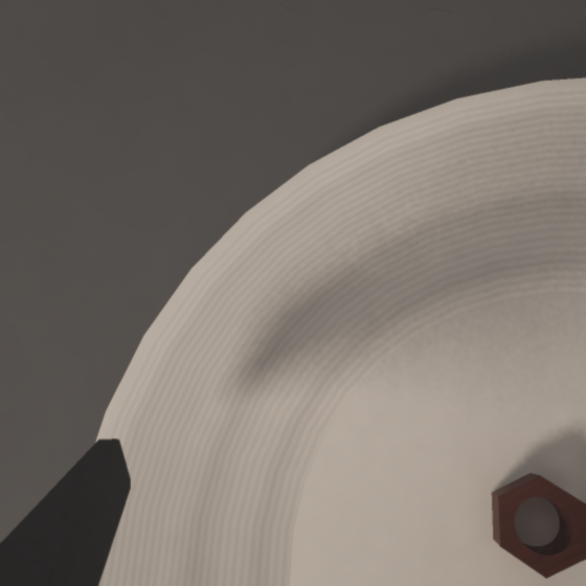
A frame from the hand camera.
1. Need the farther of the nut at (566, 537) and pixel (298, 268) from the camera.
a. the nut at (566, 537) b. pixel (298, 268)
b. pixel (298, 268)
2. Check which of pixel (423, 441) and pixel (280, 79) is farther from the camera.
a. pixel (280, 79) b. pixel (423, 441)
a. pixel (280, 79)
3. So how much further back is pixel (221, 231) than pixel (376, 219), then?
1.0 in
4. distance from camera to pixel (285, 310)?
a. 3.4 in b. 9.5 in c. 5.7 in
c. 5.7 in
5. Pixel (332, 154) is how far from the camera?
a. 5.8 in b. 23.7 in c. 47.8 in d. 11.7 in
a. 5.8 in
6. Find the real distance, not the image one, between pixel (221, 231) and the nut at (566, 537).
a. 12.7 in b. 3.3 in c. 8.1 in d. 5.2 in
d. 5.2 in
